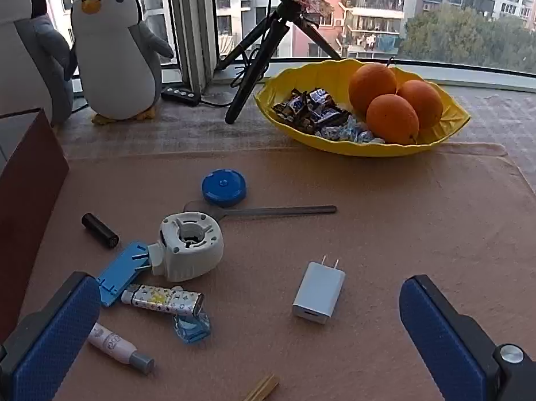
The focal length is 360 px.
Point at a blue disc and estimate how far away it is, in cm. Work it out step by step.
Position in the image: (224, 186)
Edges: (201, 188), (246, 188)
Size in pixels = 246 - 201 = 45 px
Actual size ≈ 5.1 cm
Distance = focal length · actual size / size in pixels = 360 · 5.1 / 45 = 40.8 cm
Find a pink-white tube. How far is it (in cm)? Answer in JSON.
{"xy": [118, 349], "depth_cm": 25.8}
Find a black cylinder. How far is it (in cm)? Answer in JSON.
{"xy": [99, 229], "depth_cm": 35.6}
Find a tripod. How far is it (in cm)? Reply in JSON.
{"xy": [274, 35], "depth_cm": 46.0}
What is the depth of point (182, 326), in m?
0.277
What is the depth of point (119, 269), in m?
0.331
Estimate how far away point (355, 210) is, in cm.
38.4
